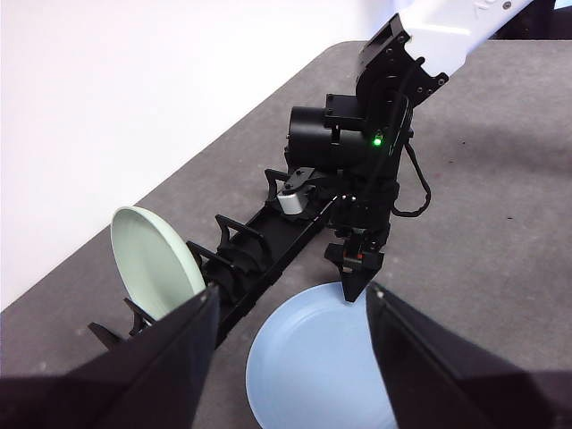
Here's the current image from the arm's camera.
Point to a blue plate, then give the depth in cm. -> (x=313, y=367), 46.0 cm
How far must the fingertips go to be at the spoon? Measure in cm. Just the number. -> not in view
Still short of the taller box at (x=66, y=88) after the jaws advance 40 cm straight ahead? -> no taller box in view
